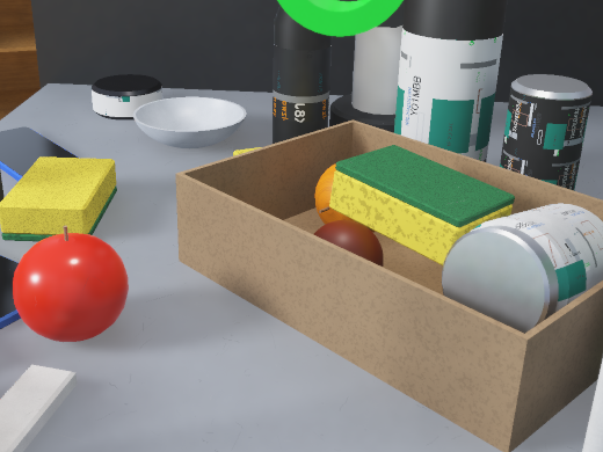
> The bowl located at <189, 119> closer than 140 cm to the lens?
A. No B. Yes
B
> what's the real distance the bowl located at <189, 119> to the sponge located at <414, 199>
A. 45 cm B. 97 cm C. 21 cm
A
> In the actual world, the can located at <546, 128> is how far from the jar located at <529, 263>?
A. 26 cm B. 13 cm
A
